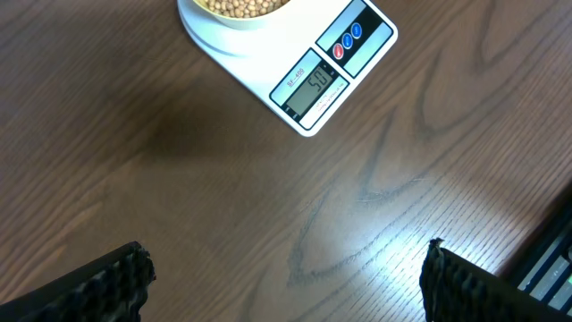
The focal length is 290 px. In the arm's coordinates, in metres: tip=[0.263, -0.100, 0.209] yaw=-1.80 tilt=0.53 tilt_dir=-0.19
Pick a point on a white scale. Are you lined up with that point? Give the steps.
White scale: at (302, 59)
Where the gripper would land: (291, 208)
Offset right in the image ~ 0.010 m
Offset up in the image ~ 0.152 m
Image right, in the arm's axes = (cos(yaw), sin(yaw)) = (cos(-1.80), sin(-1.80)) = (-0.227, -0.974)
Image up, in the arm's axes = (-sin(yaw), cos(yaw)) = (0.974, -0.227)
Move = offset right * image right + offset up * image up = 0.010 * (-0.227, -0.974) + 0.152 * (0.974, -0.227) = (0.146, -0.044) m
Goal = tip + move = (0.263, -0.100) + (0.146, -0.044) = (0.409, -0.144) m
Distance to move = sqrt(0.146**2 + (-0.044)**2) = 0.152 m
Lined up (within 0.02 m)? 0.152 >= 0.02, so no
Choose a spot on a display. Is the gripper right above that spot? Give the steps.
Display: at (318, 80)
Where the gripper would land: (291, 208)
Offset right in the image ~ 0.026 m
Offset up in the image ~ 0.131 m
Image right, in the arm's axes = (cos(yaw), sin(yaw)) = (cos(-1.80), sin(-1.80)) = (-0.227, -0.974)
Image up, in the arm's axes = (-sin(yaw), cos(yaw)) = (0.974, -0.227)
Move = offset right * image right + offset up * image up = 0.026 * (-0.227, -0.974) + 0.131 * (0.974, -0.227) = (0.122, -0.055) m
Goal = tip + move = (0.263, -0.100) + (0.122, -0.055) = (0.385, -0.155) m
Distance to move = sqrt(0.122**2 + (-0.055)**2) = 0.134 m
Lined up (within 0.02 m)? 0.134 >= 0.02, so no
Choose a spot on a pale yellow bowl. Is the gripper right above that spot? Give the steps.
Pale yellow bowl: at (243, 23)
Where the gripper would land: (291, 208)
Offset right in the image ~ -0.043 m
Offset up in the image ~ 0.162 m
Image right, in the arm's axes = (cos(yaw), sin(yaw)) = (cos(-1.80), sin(-1.80)) = (-0.227, -0.974)
Image up, in the arm's axes = (-sin(yaw), cos(yaw)) = (0.974, -0.227)
Move = offset right * image right + offset up * image up = -0.043 * (-0.227, -0.974) + 0.162 * (0.974, -0.227) = (0.168, 0.005) m
Goal = tip + move = (0.263, -0.100) + (0.168, 0.005) = (0.431, -0.095) m
Distance to move = sqrt(0.168**2 + 0.005**2) = 0.168 m
Lined up (within 0.02 m)? 0.168 >= 0.02, so no
